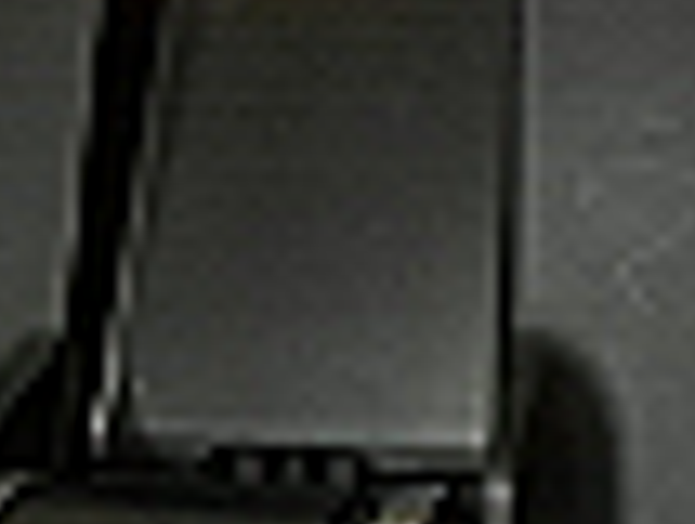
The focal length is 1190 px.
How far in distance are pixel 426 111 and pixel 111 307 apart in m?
0.160

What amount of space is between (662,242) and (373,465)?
0.140m

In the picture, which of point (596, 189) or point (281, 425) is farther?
point (281, 425)

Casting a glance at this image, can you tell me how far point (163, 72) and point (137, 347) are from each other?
0.130 m

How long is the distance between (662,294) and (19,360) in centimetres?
26.4

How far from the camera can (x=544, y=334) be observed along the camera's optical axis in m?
0.420

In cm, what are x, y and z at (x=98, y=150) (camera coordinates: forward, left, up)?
(52.3, 10.8, 4.9)

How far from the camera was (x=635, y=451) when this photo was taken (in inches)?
15.87

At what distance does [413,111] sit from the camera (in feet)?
1.652

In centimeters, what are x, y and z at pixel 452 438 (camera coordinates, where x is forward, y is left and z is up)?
(45.0, -4.0, -6.7)

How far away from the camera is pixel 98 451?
0.509 m

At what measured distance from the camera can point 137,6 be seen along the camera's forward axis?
54.9cm

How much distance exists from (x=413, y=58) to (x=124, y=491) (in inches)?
8.83

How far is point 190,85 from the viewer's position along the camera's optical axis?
55.3cm

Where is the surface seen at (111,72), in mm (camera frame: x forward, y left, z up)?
(532, 104, 85)

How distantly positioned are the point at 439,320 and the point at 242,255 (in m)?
0.097

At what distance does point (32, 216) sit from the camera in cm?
51.8

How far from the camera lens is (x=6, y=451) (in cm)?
49.6

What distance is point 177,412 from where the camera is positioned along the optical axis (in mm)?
506
